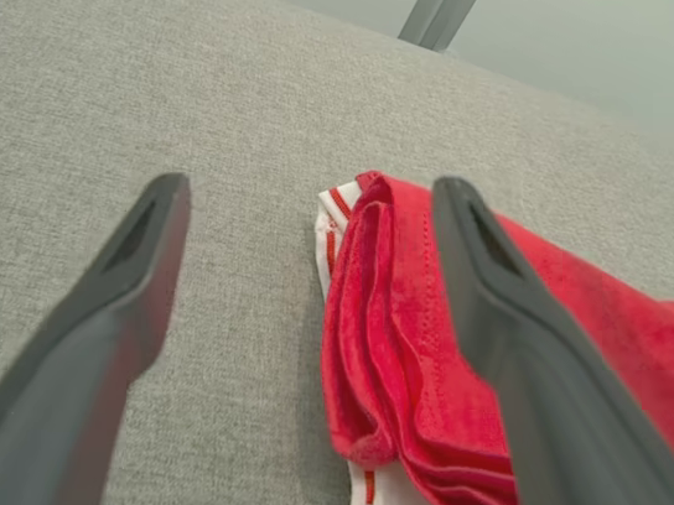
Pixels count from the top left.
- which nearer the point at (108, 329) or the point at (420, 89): The point at (108, 329).
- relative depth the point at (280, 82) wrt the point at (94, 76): 57 mm.
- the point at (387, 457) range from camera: 179 mm.
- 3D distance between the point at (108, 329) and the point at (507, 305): 51 mm.
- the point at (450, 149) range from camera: 339 mm.
